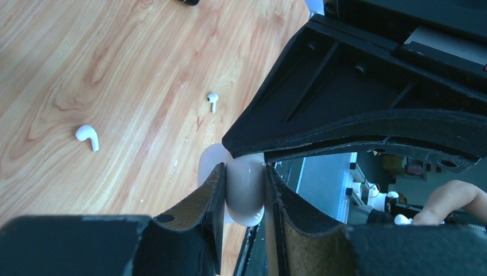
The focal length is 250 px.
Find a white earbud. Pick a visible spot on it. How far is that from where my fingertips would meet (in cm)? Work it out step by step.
Where the fingertips would meet: at (245, 169), depth: about 14.9 cm
White earbud: at (85, 132), depth: about 26.3 cm
Ahead = object depth - fingertip depth = 26.3 - 14.9 = 11.4 cm
Right of the fingertips: about -17.3 cm
Down from the fingertips: about -2.6 cm
Distance = sqrt(ahead^2 + right^2 + down^2) = sqrt(11.4^2 + (-17.3)^2 + (-2.6)^2) = 20.9 cm
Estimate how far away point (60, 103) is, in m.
0.26
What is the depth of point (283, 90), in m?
0.14
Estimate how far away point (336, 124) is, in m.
0.11
